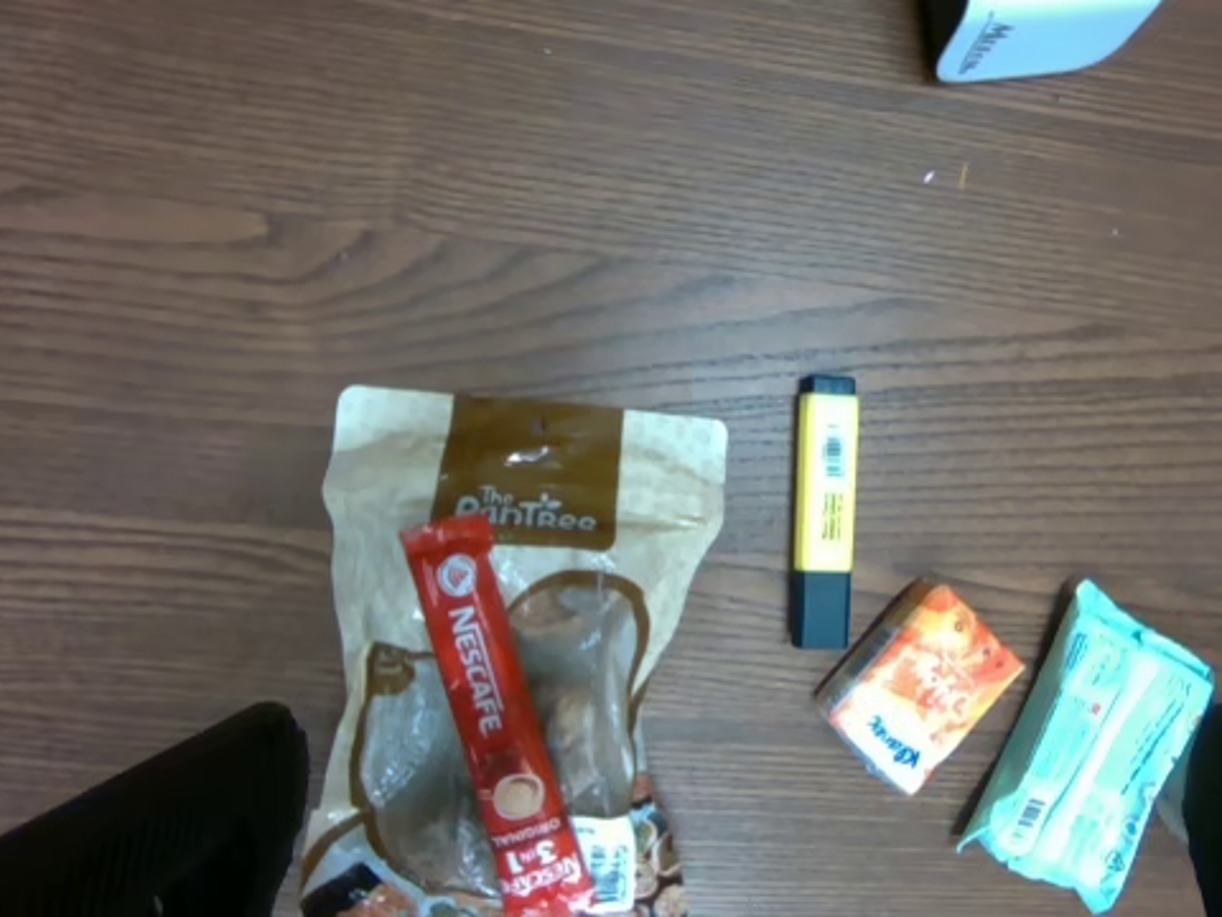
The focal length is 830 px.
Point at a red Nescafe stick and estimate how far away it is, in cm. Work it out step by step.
Pixel: (538, 864)
Edges: (462, 731), (533, 710)
Size in the image = √((533 − 462)² + (731 − 710)²) = 74 px
Actual size ≈ 2.7 cm
Distance = focal length × actual size ÷ size in the image = 830 × 2.7 ÷ 74 = 30.3 cm
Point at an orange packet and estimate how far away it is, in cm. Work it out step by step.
Pixel: (927, 671)
Edges: (856, 749), (977, 618)
Size in the image = √((977 − 856)² + (749 − 618)²) = 178 px
Actual size ≈ 7.5 cm
Distance = focal length × actual size ÷ size in the image = 830 × 7.5 ÷ 178 = 35.0 cm
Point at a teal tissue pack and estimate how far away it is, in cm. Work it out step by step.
Pixel: (1121, 696)
Edges: (1021, 714), (1164, 781)
Size in the image = √((1164 − 1021)² + (781 − 714)²) = 158 px
Actual size ≈ 7.2 cm
Distance = focal length × actual size ÷ size in the image = 830 × 7.2 ÷ 158 = 37.8 cm
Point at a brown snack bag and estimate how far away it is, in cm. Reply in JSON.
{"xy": [589, 480], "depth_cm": 33.3}
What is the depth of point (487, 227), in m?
0.341
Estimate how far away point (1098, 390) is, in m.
0.389
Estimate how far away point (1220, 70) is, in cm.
40.0
